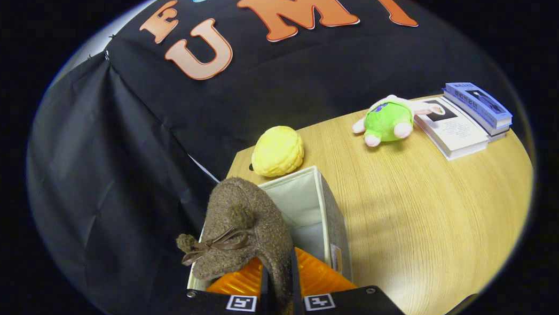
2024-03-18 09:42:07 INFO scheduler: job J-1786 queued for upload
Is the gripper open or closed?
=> Closed on a brown item
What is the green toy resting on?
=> The wooden table
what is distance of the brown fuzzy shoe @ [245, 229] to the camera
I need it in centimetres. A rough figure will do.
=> about 12 centimetres
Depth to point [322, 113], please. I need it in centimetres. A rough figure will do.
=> about 69 centimetres
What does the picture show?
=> A gripper with orange fingers holds a brown fuzzy item with a bow by a pale bin, with a yellow round object, a green and pink plush toy and some books or boxes on a wooden table in front of a black curtain with orange letters.
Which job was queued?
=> J-1786
